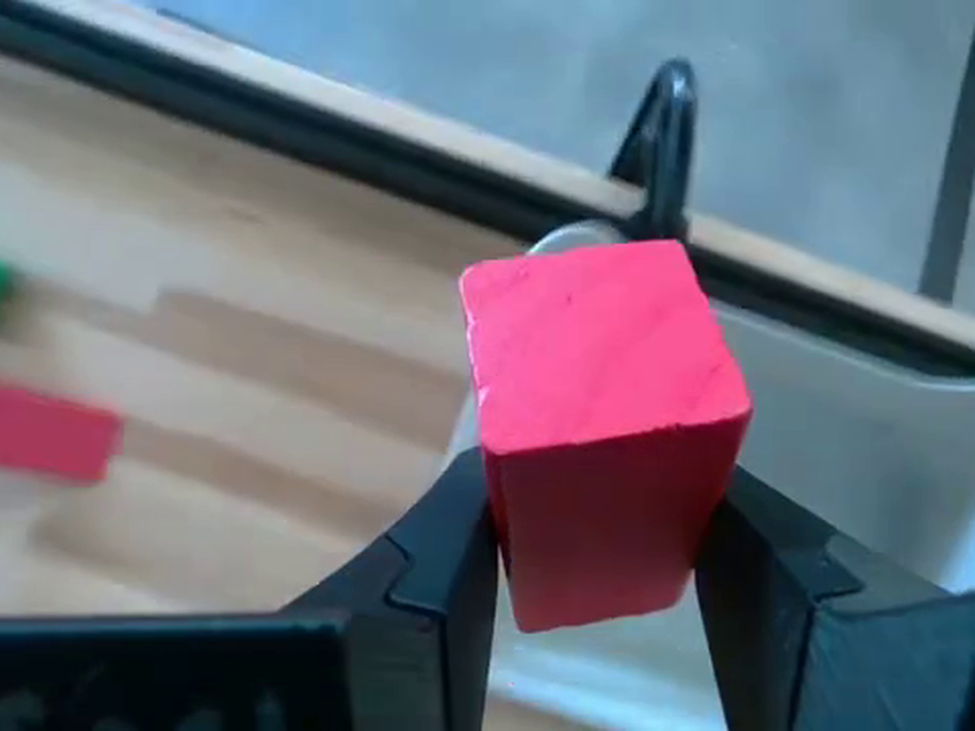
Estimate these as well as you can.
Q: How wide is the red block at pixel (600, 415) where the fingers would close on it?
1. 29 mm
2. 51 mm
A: 1
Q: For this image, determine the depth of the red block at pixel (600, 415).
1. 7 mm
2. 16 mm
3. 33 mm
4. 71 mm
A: 4
